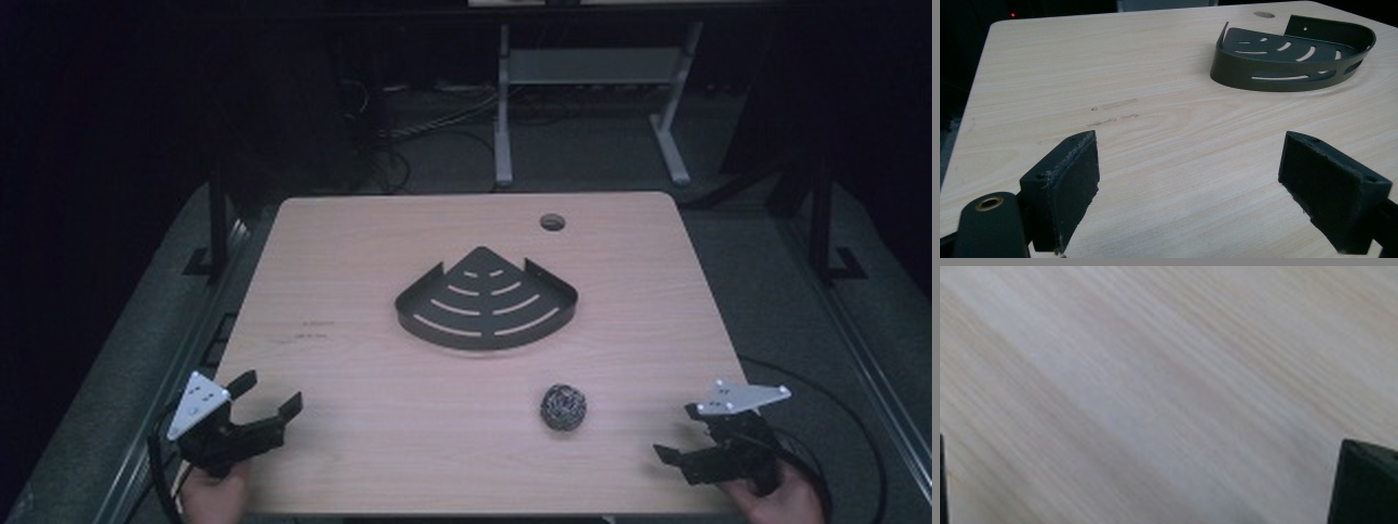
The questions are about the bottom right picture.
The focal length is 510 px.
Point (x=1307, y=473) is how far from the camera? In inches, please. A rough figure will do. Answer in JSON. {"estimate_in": 5}
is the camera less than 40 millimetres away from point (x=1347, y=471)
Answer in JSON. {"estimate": false}
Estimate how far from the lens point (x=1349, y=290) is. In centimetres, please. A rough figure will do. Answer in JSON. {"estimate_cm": 16}
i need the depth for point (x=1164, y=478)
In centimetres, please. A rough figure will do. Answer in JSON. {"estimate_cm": 13}
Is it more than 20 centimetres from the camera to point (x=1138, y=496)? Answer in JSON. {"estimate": false}
